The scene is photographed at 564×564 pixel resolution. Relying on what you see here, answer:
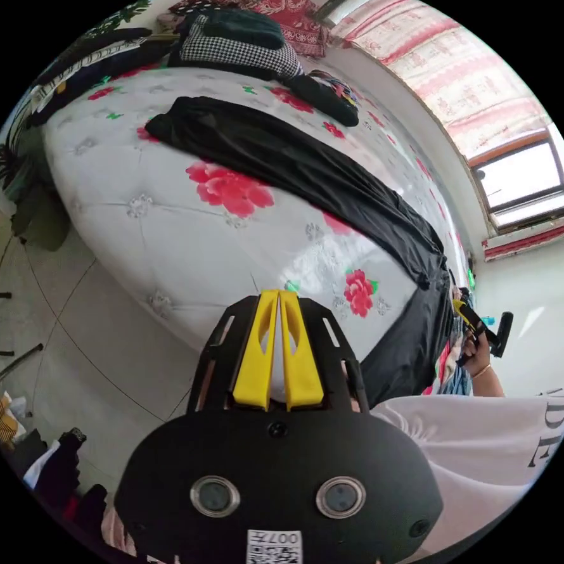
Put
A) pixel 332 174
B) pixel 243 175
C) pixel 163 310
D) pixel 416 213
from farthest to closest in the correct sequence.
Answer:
1. pixel 416 213
2. pixel 332 174
3. pixel 243 175
4. pixel 163 310

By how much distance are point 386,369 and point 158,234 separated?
37.6 centimetres

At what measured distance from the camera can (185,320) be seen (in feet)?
0.50

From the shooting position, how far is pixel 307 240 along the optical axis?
0.743 ft

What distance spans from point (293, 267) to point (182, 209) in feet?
0.46

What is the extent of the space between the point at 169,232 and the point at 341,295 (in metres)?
0.22

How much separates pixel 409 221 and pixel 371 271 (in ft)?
0.84

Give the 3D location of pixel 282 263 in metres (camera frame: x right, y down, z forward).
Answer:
(0.000, -0.021, 0.201)

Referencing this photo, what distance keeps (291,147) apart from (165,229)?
0.763 ft

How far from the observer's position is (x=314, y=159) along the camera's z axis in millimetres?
260

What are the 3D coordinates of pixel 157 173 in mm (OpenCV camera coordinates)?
(-142, -126, 153)

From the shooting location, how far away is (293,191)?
23.3cm

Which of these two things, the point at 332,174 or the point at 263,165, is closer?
the point at 263,165

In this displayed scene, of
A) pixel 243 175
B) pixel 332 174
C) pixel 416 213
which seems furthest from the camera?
pixel 416 213

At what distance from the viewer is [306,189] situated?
0.24 meters

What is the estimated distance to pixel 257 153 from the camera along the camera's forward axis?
0.22 m

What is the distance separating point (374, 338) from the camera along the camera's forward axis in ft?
0.82

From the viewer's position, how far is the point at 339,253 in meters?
0.25

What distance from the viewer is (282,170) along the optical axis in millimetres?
231

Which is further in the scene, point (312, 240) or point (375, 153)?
point (375, 153)

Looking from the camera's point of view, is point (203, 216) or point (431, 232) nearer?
point (203, 216)

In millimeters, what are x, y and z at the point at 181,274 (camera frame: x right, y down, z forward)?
(-95, -8, 153)

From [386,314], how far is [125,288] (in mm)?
381
